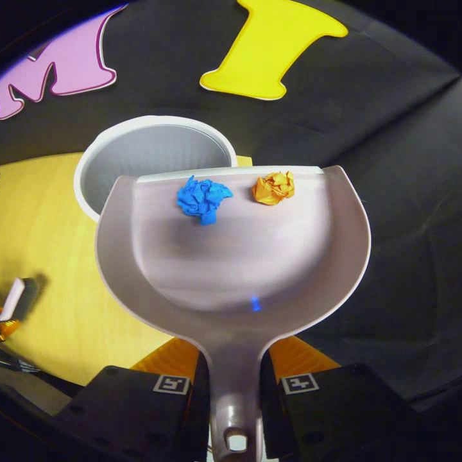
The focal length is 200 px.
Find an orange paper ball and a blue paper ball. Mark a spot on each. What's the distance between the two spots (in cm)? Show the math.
Orange paper ball: pixel (273, 187), depth ~ 16.3 cm
Blue paper ball: pixel (202, 198), depth ~ 16.5 cm
Gap across the image ~ 6.0 cm
Depth gap = 16.5 - 16.3 = 0.2 cm
Distance = sqrt(gap across the image**2 + depth gap**2) = sqrt(6.0**2 + 0.2**2) = 6.0 cm
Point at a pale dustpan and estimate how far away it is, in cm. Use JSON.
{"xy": [239, 269], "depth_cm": 16.2}
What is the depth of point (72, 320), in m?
0.235
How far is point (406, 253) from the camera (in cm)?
32.5
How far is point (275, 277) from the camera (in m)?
0.159
